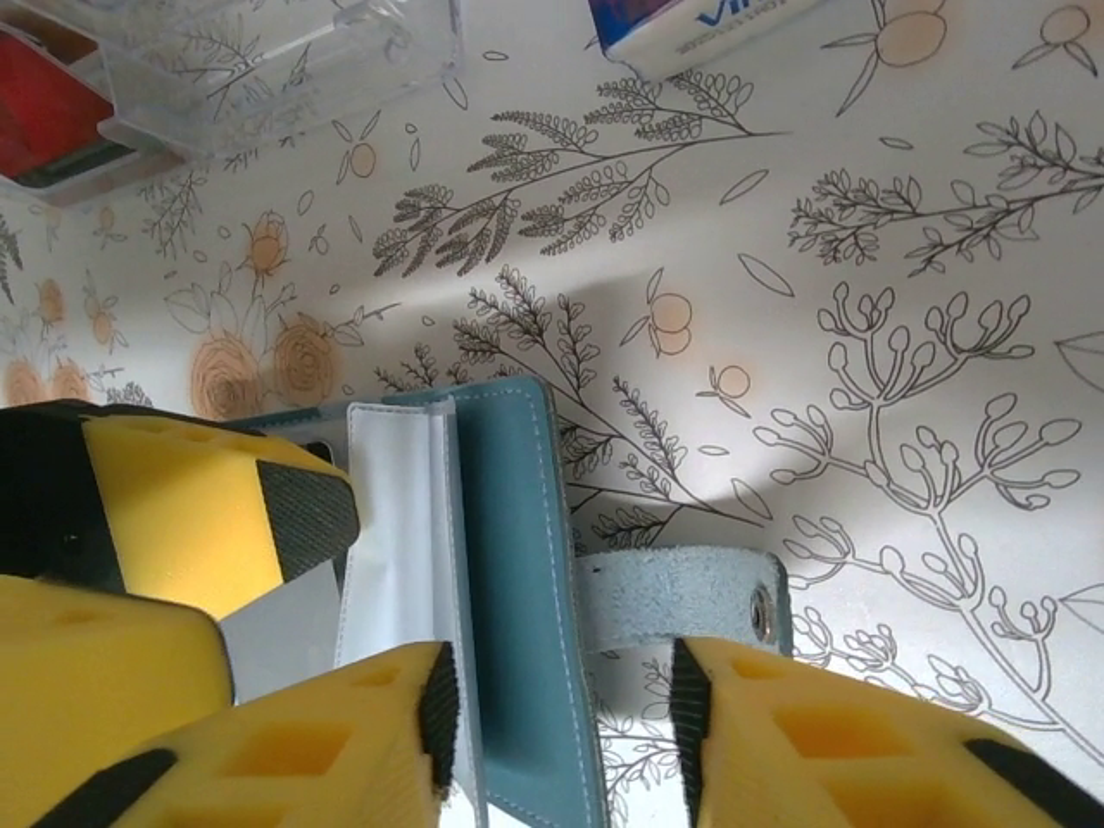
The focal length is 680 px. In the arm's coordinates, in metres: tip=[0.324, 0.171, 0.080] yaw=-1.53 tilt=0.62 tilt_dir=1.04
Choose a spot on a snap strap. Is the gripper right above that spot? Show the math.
Snap strap: pixel (680, 606)
Going straight down, the gripper lands at: (694, 557)
Error right in the image ≈ -0.002 m
Error up in the image ≈ -0.010 m
Image right, in the arm's axes = (cos(yaw), sin(yaw)) = (cos(-1.53), sin(-1.53)) = (0.041, -0.999)
Image up, in the arm's axes = (-sin(yaw), cos(yaw)) = (0.999, 0.041)
Move = error right × image right + error up × image up = -0.002 × (0.041, -0.999) + (-0.010) × (0.999, 0.041) = (-0.010, 0.002) m
New position = tip + move = (0.324, 0.171) + (-0.010, 0.002) = (0.314, 0.173) m
Length of the move = √((-0.010)² + 0.002²) = 0.010 m
Lined up (within 0.02 m)? 0.010 < 0.02, so yes
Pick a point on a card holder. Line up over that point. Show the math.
Card holder: pixel (511, 518)
Going straight down, the gripper lands at: (694, 557)
Error right in the image ≈ -0.035 m
Error up in the image ≈ 0.008 m
Image right, in the arm's axes = (cos(yaw), sin(yaw)) = (cos(-1.53), sin(-1.53)) = (0.041, -0.999)
Image up, in the arm's axes = (-sin(yaw), cos(yaw)) = (0.999, 0.041)
Move = error right × image right + error up × image up = -0.035 × (0.041, -0.999) + 0.008 × (0.999, 0.041) = (0.007, 0.035) m
New position = tip + move = (0.324, 0.171) + (0.007, 0.035) = (0.331, 0.206) m
Length of the move = √(0.007² + 0.035²) = 0.036 m
Lined up already (within 0.02 m)? 0.036 ≥ 0.02, so no
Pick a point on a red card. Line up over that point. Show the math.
Red card: pixel (42, 104)
Going straight down, the gripper lands at: (694, 557)
Error right in the image ≈ -0.198 m
Error up in the image ≈ 0.119 m
Image right, in the arm's axes = (cos(yaw), sin(yaw)) = (cos(-1.53), sin(-1.53)) = (0.041, -0.999)
Image up, in the arm's axes = (-sin(yaw), cos(yaw)) = (0.999, 0.041)
Move = error right × image right + error up × image up = -0.198 × (0.041, -0.999) + 0.119 × (0.999, 0.041) = (0.111, 0.203) m
New position = tip + move = (0.324, 0.171) + (0.111, 0.203) = (0.435, 0.374) m
Length of the move = √(0.111² + 0.203²) = 0.231 m
Lined up already (within 0.02 m)? 0.231 ≥ 0.02, so no
